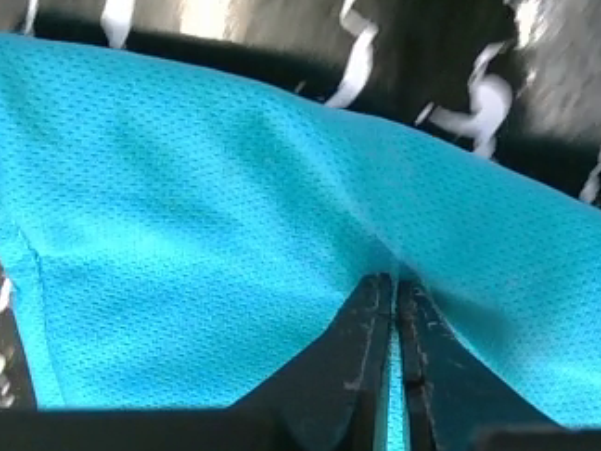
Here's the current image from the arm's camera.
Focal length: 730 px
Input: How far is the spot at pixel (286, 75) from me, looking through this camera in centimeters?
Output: Roughly 13.3 cm from the viewpoint.
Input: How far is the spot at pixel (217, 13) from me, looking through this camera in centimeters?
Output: Roughly 12.9 cm from the viewpoint.
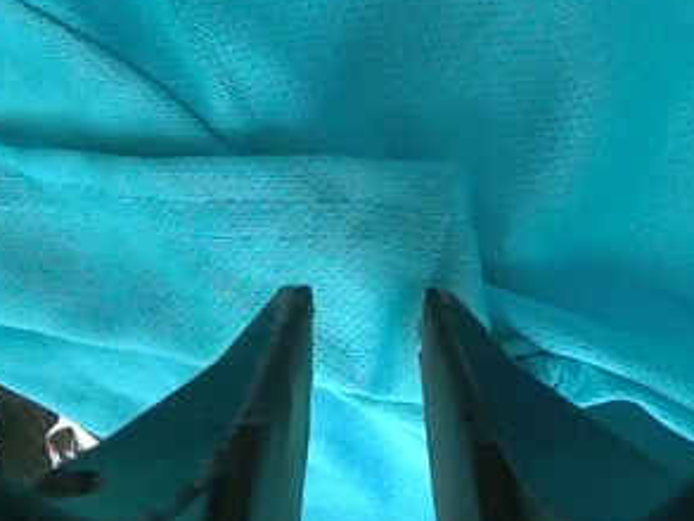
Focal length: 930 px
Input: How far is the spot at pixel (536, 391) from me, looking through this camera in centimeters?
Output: Roughly 9.9 cm from the viewpoint.
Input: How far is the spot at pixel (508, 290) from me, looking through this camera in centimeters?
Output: Roughly 17.2 cm from the viewpoint.
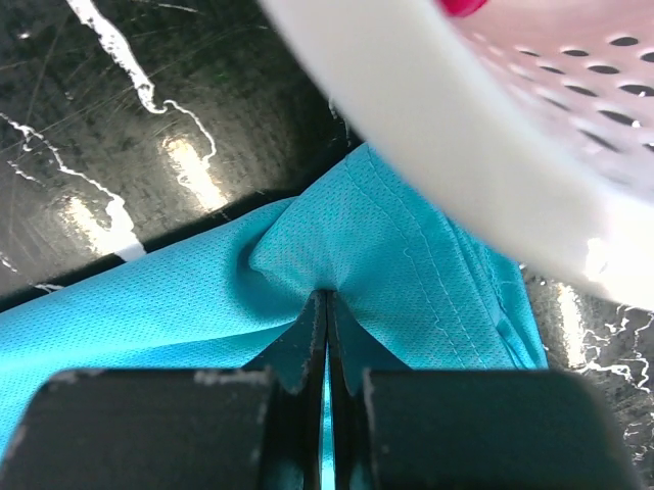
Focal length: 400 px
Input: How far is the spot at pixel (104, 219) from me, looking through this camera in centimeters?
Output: Roughly 13.1 cm from the viewpoint.
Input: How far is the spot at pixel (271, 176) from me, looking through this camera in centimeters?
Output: Roughly 12.6 cm from the viewpoint.
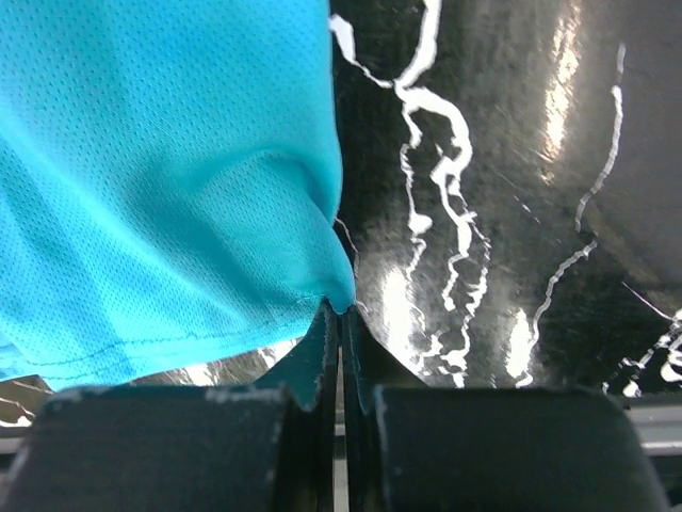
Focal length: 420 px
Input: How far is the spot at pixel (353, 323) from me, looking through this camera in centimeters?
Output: Roughly 12.1 cm from the viewpoint.
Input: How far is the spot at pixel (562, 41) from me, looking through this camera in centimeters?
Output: Roughly 10.0 cm from the viewpoint.
